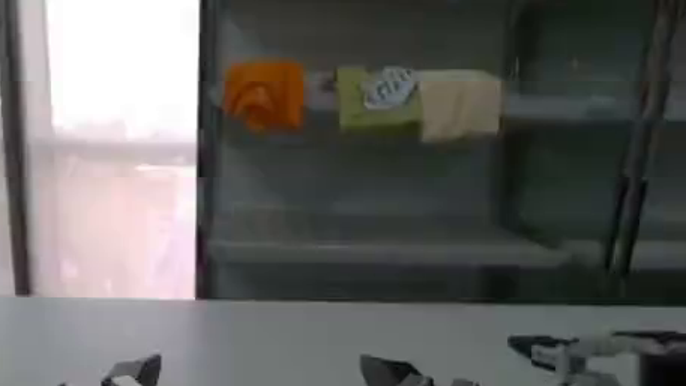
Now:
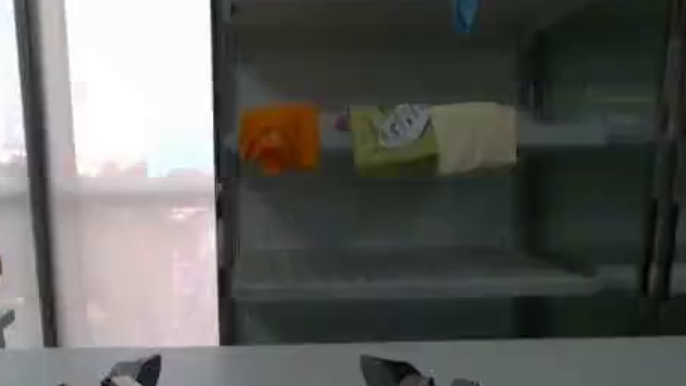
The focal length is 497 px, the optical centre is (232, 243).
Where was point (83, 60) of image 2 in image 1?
[62, 1]
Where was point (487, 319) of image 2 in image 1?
[456, 287]
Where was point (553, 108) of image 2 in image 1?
[537, 81]
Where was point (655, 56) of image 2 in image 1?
[642, 33]
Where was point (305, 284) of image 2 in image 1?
[283, 245]
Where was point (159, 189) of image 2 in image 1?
[138, 143]
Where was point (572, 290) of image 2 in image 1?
[540, 262]
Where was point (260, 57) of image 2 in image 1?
[248, 10]
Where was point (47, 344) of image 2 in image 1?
[18, 296]
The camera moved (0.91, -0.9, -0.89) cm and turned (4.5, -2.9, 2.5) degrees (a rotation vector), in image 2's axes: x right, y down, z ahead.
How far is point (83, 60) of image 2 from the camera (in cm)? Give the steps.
Same point in image 1: (62, 1)
Lens distortion: small
Corrected for the turn = (62, 1) rotated by (-4.5, 2.9, -2.5) degrees = (86, 58)
Parallax in x = 86 − 83 = 3 px, too small to triangulate
Depth ≈ 174.9 cm
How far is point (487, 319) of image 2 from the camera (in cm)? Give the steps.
Same point in image 1: (456, 287)
Lens distortion: small
Corrected for the turn = (456, 287) rotated by (-4.5, 2.9, -2.5) degrees = (492, 318)
Parallax in x = 492 − 487 = 5 px, too small to triangulate
Depth ≈ 156.1 cm
